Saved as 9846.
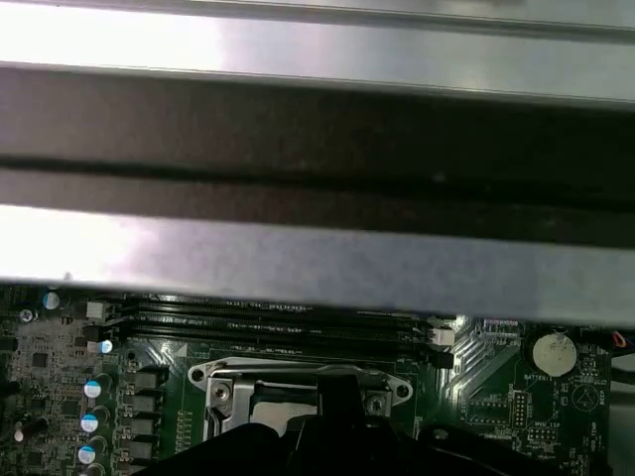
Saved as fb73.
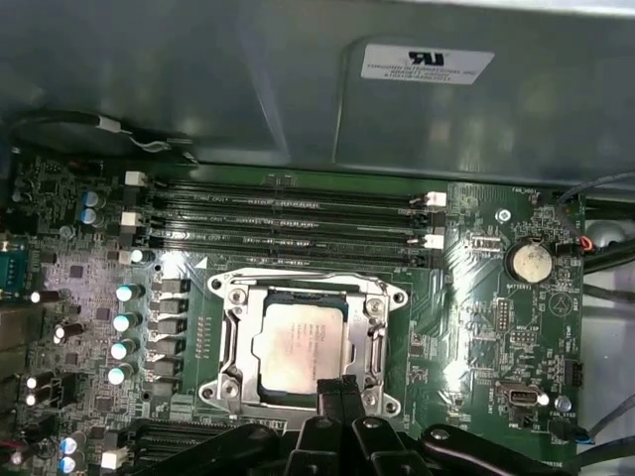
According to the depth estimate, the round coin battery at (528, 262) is 198 mm from the camera.
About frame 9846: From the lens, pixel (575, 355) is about 177 mm away.
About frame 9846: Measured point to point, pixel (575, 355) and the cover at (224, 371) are 160 mm apart.
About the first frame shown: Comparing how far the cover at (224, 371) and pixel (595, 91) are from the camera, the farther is pixel (595, 91).
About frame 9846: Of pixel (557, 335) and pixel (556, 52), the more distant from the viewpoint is pixel (556, 52).
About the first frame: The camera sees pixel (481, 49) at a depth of 211 mm.
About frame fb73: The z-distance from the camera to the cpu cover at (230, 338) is 198 mm.
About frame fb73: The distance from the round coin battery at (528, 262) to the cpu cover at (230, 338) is 155 mm.
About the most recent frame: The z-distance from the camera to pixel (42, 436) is 190 mm.
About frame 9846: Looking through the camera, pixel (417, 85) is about 209 mm away.
